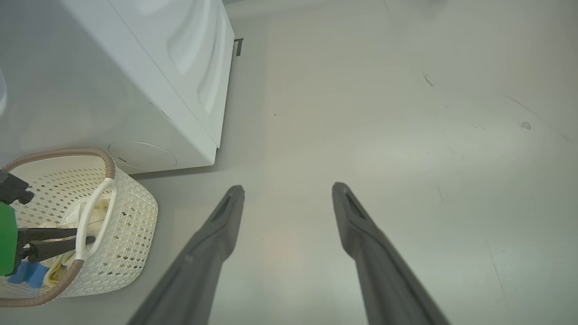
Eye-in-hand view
Question: Straight-line distance, point (524, 240) to point (313, 150)? I need it in meters.
Answer: approx. 0.355 meters

Question: What distance is point (442, 160) from the camera at? I need it in meters.
Answer: approx. 0.396 meters

Question: Point (496, 121) closer than 1 meter to the lens?
Answer: yep

Question: From the camera, how far is point (313, 150)? I need it in meters.
Answer: approx. 0.448 meters

Question: Checking: how far is point (88, 30) from my camera right now? I need it in meters.
Answer: approx. 0.199 meters

Question: Now find how far point (263, 253) is from point (442, 160). I need it in meters.
Answer: approx. 0.351 meters

Question: am i right that point (524, 240) is further from camera than point (269, 112)
Answer: nope

Question: Please tell me the depth of point (263, 253) as seen from the camera. I need it in meters.
Answer: approx. 0.371 meters

